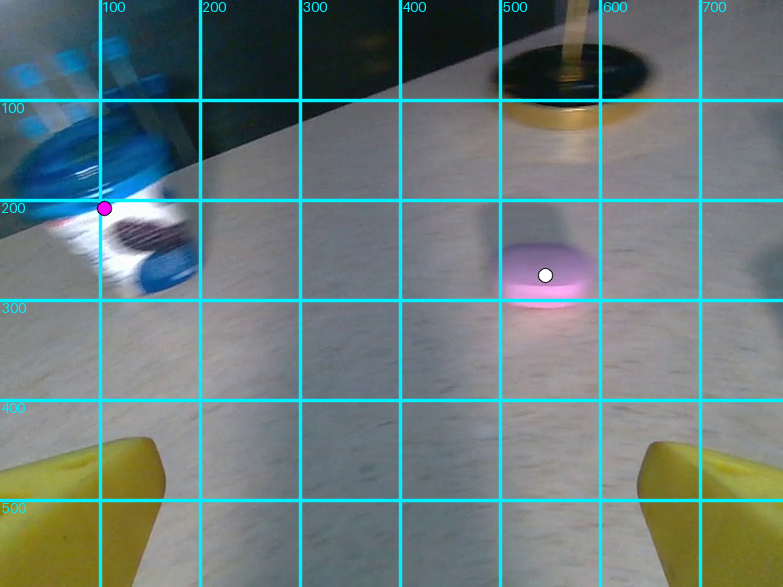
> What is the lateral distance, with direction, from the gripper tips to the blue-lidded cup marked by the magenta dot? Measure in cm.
Left by 19.0 centimeters
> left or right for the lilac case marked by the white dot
Right
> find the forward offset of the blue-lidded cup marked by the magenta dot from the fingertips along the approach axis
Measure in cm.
22.4 centimeters
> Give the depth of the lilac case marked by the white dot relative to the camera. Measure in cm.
28.6 centimeters
